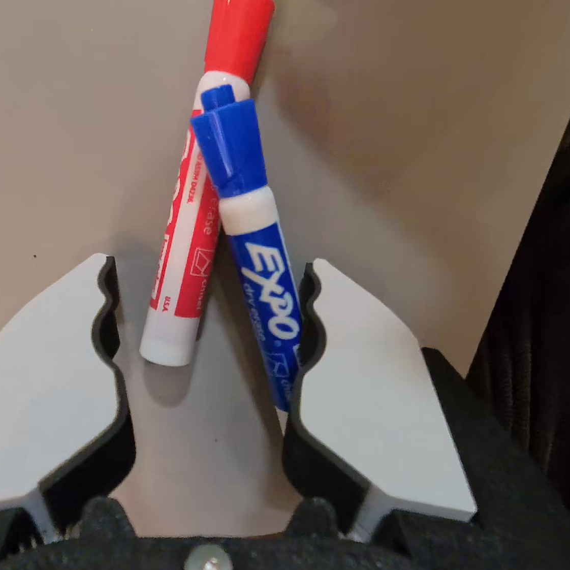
What's the distance to the red marker near (203, 206) from the camera position? Answer in a sentence. The red marker near (203, 206) sits about 12.5 cm away.
Tell which is farther away: the blue marker near (248, 242) or the spot at (329, 157). Answer in a sentence. The spot at (329, 157) is the farther one.
Of the spot at (307, 63) and the spot at (534, 264), which has the smaller depth? Answer in a sentence. The closer one is the spot at (307, 63).
How far do you reckon the blue marker near (248, 242) is from the red marker near (203, 206)? Tell me briefly. roughly 2.1 cm
the spot at (429, 297) or the spot at (521, 374) nearer to camera
Answer in a sentence. The spot at (429, 297) is in front.
Determine whether the spot at (552, 333) is positioned at a distance of less than 10 cm from the camera. (yes/no) No.
